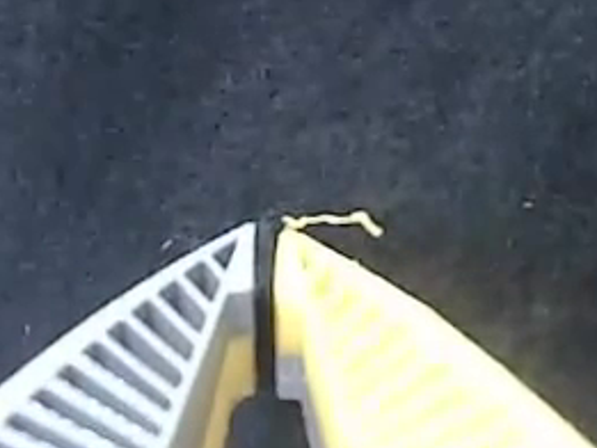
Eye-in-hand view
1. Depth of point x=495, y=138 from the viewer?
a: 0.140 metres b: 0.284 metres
a: 0.140 metres
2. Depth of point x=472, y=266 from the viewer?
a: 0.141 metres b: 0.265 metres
a: 0.141 metres
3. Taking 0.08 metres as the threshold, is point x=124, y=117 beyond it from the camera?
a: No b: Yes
b: Yes
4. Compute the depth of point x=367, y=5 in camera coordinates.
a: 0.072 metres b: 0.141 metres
b: 0.141 metres
